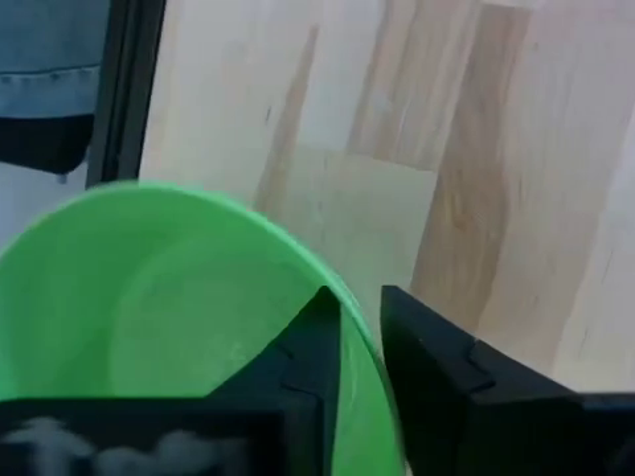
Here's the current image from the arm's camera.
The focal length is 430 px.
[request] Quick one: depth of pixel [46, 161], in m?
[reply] 0.408 metres
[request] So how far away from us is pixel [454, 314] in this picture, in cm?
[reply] 12.3 centimetres
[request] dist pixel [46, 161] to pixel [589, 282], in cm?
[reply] 44.7 centimetres
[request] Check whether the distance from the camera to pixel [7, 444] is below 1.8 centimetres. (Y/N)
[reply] N
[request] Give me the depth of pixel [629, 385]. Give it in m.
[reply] 0.112 metres
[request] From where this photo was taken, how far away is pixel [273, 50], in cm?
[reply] 12.9 centimetres
